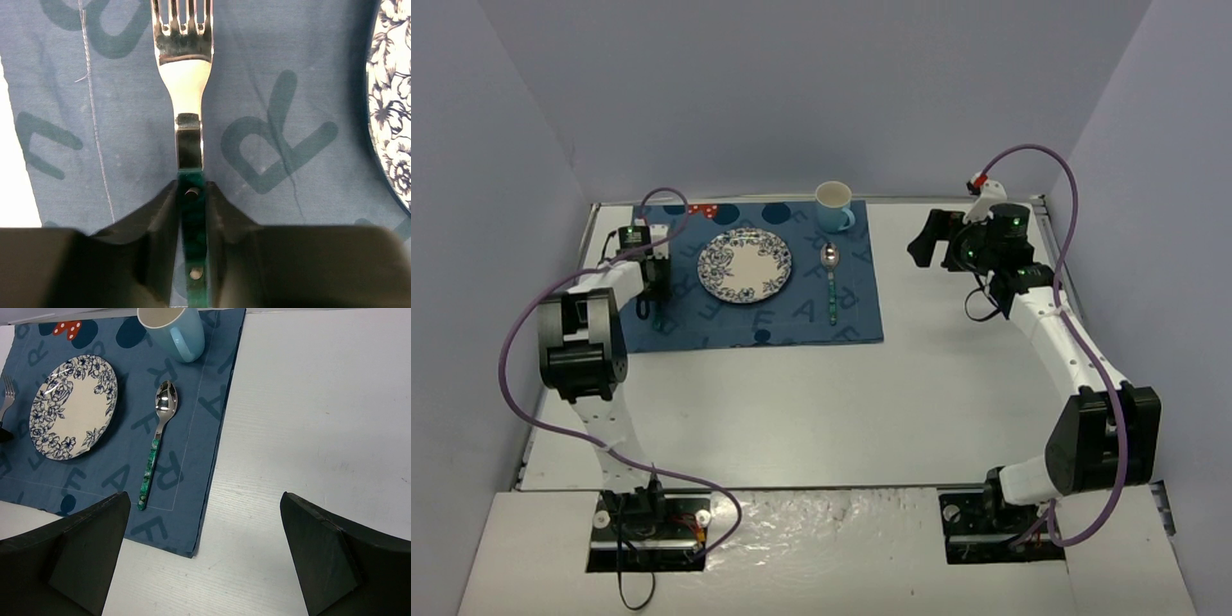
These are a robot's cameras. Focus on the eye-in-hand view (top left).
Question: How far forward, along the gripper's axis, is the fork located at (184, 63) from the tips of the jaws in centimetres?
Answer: 1.9 cm

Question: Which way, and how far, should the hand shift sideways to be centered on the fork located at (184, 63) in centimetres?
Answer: 0.3 cm left

